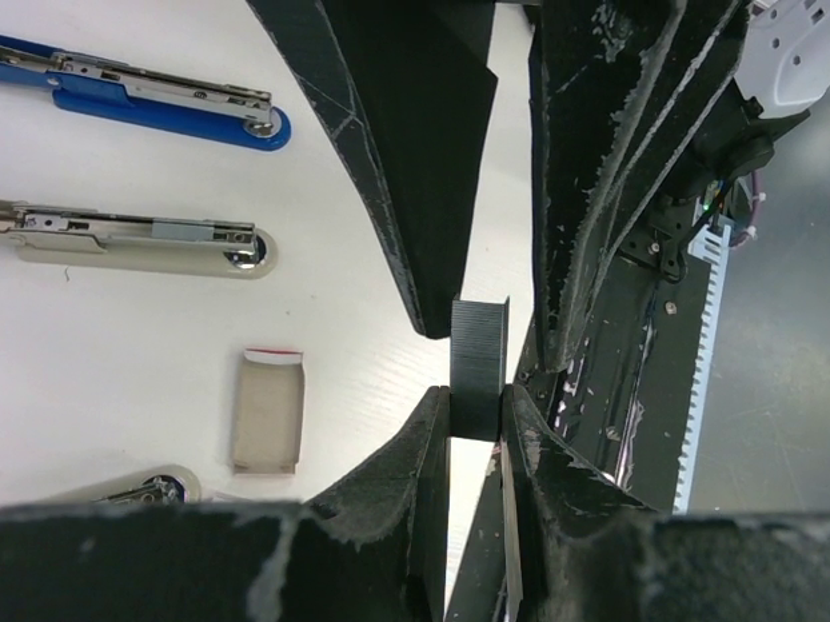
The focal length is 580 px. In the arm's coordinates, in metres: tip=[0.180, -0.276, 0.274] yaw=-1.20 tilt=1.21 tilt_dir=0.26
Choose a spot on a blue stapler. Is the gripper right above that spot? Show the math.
Blue stapler: pixel (99, 87)
Where the gripper would land: (476, 393)
Offset right in the image ≈ -0.196 m
Offset up in the image ≈ 0.240 m
Image right, in the arm's axes = (cos(yaw), sin(yaw)) = (cos(-1.20), sin(-1.20)) = (0.362, -0.932)
Image up, in the arm's axes = (-sin(yaw), cos(yaw)) = (0.932, 0.362)
Move = offset right * image right + offset up * image up = -0.196 * (0.362, -0.932) + 0.240 * (0.932, 0.362) = (0.153, 0.270) m
New position = tip + move = (0.180, -0.276) + (0.153, 0.270) = (0.333, -0.006) m
Length of the move = sqrt(0.153^2 + 0.270^2) = 0.310 m
Lined up (within 0.02 m)? 0.310 >= 0.02, so no
